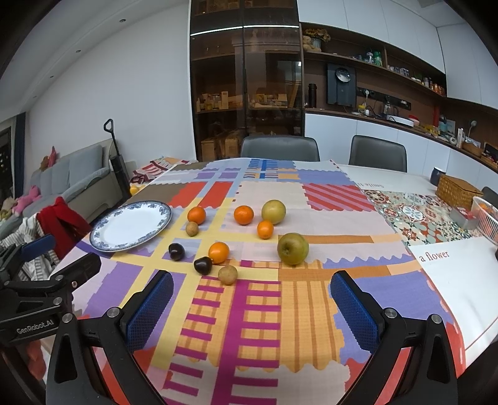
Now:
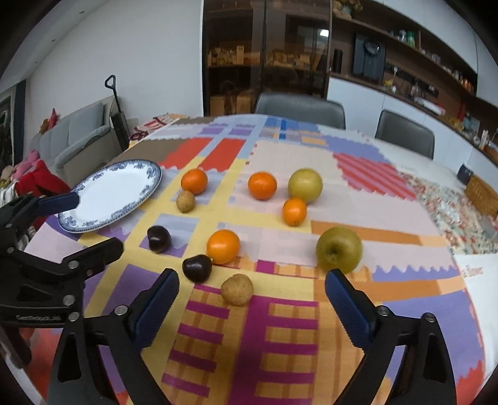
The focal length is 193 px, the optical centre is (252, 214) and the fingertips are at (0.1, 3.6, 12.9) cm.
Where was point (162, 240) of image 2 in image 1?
[179, 252]
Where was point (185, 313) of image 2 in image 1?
[196, 292]
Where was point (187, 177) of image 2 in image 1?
[191, 212]
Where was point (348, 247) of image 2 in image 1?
[294, 244]
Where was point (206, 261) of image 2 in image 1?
[208, 260]
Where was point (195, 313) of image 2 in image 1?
[203, 291]
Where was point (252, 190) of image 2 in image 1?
[236, 218]
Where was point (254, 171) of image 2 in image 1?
[238, 205]
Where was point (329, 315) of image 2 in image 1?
[288, 288]
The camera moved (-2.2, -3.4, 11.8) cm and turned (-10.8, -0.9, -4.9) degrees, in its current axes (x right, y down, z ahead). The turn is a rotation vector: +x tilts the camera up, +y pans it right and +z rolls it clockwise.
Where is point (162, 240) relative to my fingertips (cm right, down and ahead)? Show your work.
In image 1: (179, 252)
Lens distortion: small
With the camera's turn undone = (179, 252) rotated by (10.8, 0.9, 4.9) degrees = (182, 209)
Disparity in y = 209 - 240 = -31 px
Pixels from centre = 209 - 214 = -5 px
Depth = (focal length * move down - pixels from centre * move ahead) / disparity = (193 * (-3.4) - (-5) * 11.8) / (-31) = (-656.2 - (-59)) / (-31) = -597.2 / (-31) = 19.3 cm
Right of the camera: about -9.8 cm
Down from the camera: about 2.8 cm
Offset = (right, down, depth) - fingertips = (-9.8, 2.8, 19.3) - (0.1, 3.6, 12.9) = (-9.9, -0.8, 6.4) cm
Would the fingertips close on that exact spot? no
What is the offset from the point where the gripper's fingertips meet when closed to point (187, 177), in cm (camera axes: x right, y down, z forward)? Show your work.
In image 1: (191, 212)
Lens distortion: small
With the camera's turn undone = (191, 212) rotated by (10.8, 0.9, 4.9) degrees = (195, 170)
Disparity in x = 195 - 187 = 8 px, too small to triangulate
Estimated depth: about 25.8 cm
Right of the camera: about -9.1 cm
Down from the camera: about -5.3 cm
Offset = (right, down, depth) - fingertips = (-9.1, -5.3, 25.8) - (0.1, 3.6, 12.9) = (-9.2, -8.9, 12.9) cm
Would the fingertips close on that exact spot? no
